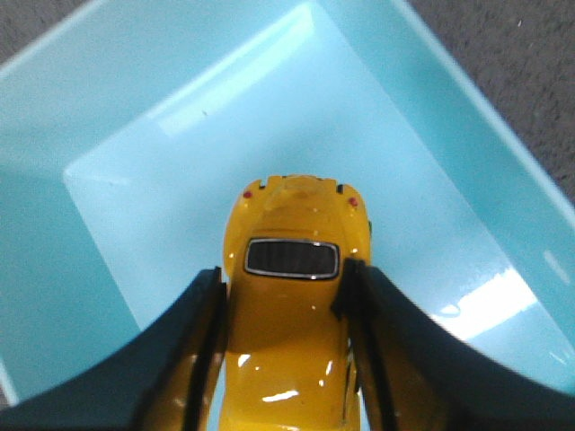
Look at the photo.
A string stretched from the spot at pixel (336, 321) to the spot at pixel (82, 400) would measure seven centimetres.
When the spot at pixel (82, 400) and the spot at pixel (142, 148) are compared by distance to the camera, the closer is the spot at pixel (82, 400).
Between the spot at pixel (413, 159) and the spot at pixel (515, 378), the one more in the foreground is the spot at pixel (515, 378).
The actual distance between the spot at pixel (47, 368) and the spot at pixel (413, 159) is close to twenty-three centimetres.
